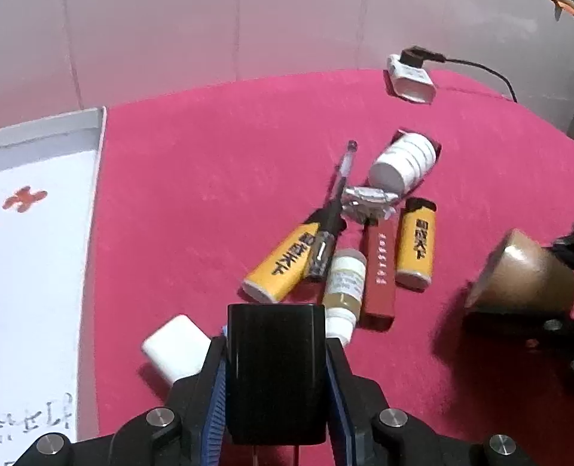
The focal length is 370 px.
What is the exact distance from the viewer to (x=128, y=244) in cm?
22.1

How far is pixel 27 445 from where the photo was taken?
0.383ft

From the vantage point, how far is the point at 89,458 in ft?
0.194

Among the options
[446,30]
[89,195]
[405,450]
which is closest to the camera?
[405,450]

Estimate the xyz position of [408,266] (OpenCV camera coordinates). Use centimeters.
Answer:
(7.2, 1.9, 20.7)

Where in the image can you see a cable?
(463,61)

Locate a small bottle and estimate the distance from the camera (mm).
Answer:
[345, 289], 184 mm

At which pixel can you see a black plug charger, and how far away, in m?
[277, 379], 0.099 m

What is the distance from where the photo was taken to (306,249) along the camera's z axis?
212mm

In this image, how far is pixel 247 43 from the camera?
41.5 centimetres

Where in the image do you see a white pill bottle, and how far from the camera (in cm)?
(401,161), 25.9 cm

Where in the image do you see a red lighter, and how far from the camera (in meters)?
(378,271), 0.203 meters

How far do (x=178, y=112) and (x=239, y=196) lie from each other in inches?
6.58

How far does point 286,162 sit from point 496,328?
0.692ft

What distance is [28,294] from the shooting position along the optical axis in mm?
180

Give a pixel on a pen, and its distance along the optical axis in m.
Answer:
[335, 193], 0.240 m

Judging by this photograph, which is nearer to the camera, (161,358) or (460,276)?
(161,358)

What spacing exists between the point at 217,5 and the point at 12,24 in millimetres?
233

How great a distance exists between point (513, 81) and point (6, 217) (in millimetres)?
1012

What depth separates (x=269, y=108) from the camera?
0.382 m

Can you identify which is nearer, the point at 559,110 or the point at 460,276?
the point at 460,276

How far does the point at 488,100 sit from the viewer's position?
50.1cm

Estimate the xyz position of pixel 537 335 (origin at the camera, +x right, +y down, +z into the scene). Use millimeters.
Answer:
(104, 40, 122)
